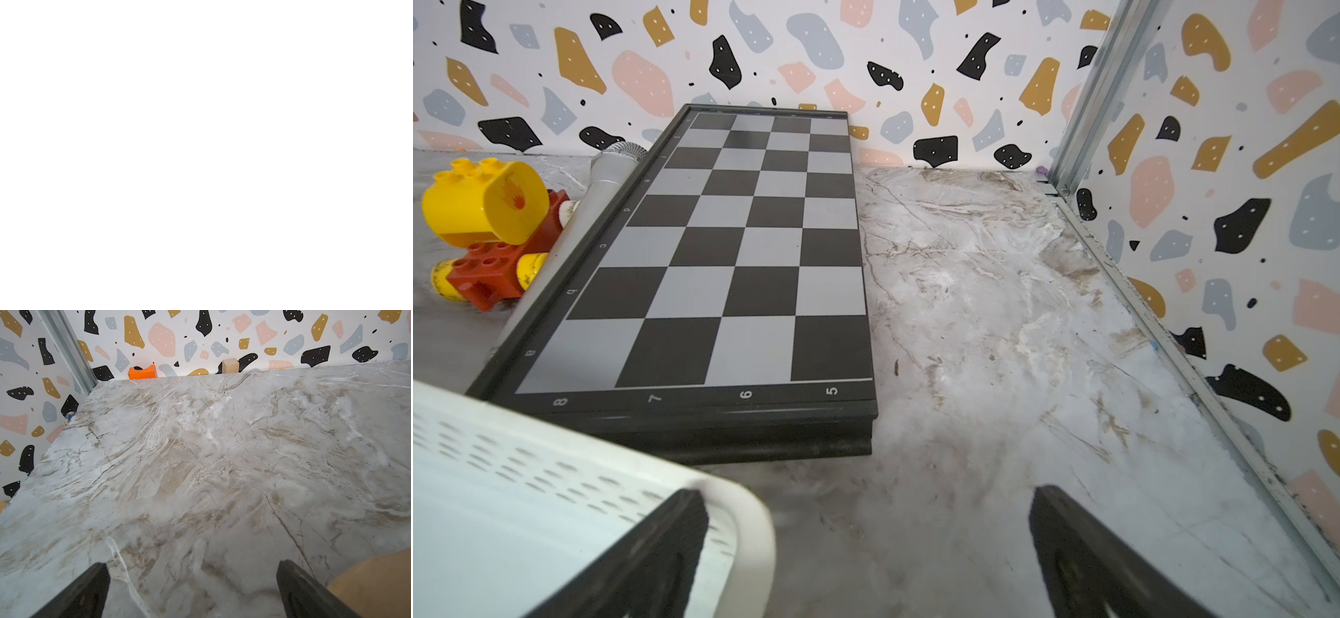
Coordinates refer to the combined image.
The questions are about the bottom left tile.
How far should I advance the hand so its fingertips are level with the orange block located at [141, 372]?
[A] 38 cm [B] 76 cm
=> A
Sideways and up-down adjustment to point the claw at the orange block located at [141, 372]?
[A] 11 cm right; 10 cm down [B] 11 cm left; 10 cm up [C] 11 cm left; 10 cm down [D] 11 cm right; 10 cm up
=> B
